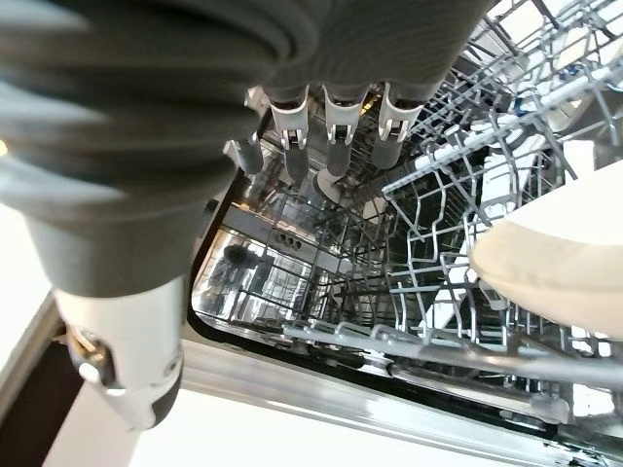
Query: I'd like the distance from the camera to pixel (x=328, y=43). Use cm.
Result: about 6.4 centimeters
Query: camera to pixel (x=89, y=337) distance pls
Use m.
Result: about 0.066 meters
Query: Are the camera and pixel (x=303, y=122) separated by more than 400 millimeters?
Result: nope
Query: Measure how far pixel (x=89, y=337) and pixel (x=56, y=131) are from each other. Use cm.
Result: about 4.4 centimeters
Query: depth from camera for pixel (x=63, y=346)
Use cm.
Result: about 14.7 centimeters
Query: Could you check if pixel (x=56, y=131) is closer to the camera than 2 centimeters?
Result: nope
